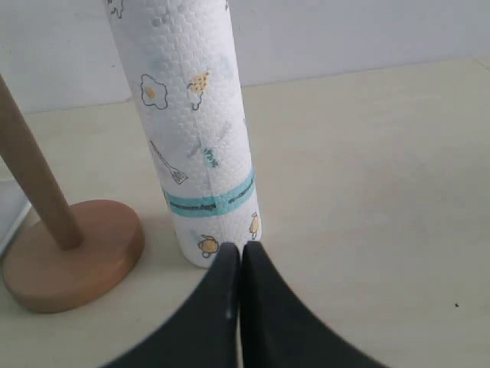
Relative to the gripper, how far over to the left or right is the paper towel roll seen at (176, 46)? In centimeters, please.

4.0 cm to the left.

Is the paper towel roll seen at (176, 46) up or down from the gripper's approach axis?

Up.

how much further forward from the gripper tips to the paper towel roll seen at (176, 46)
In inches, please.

5.8 in.

